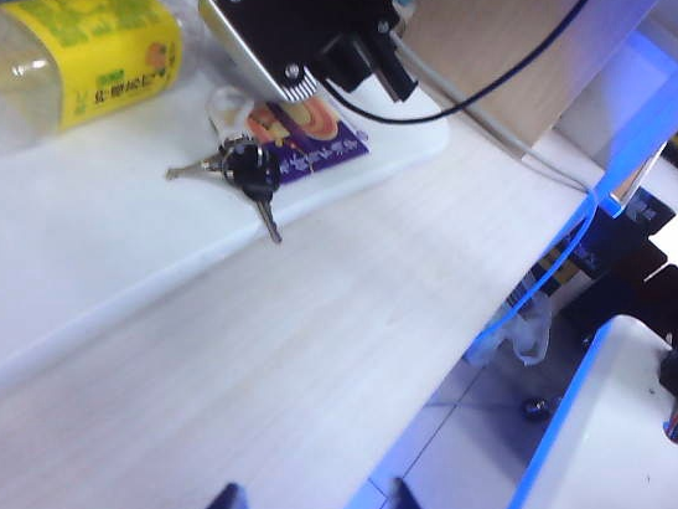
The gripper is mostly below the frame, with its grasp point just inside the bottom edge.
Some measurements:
Tell me which way, left or right, the TCP should go for the bottle at x=63, y=58. Reply in plain English. My answer: left.
What forward advance puts the fingertips level with the bottle at x=63, y=58? Measure in cm. Reply in plain English. 22.7 cm or so.
in my own camera frame should I move up or down so I'm pointing straight at the bottle at x=63, y=58
Reply in plain English. Shift up.
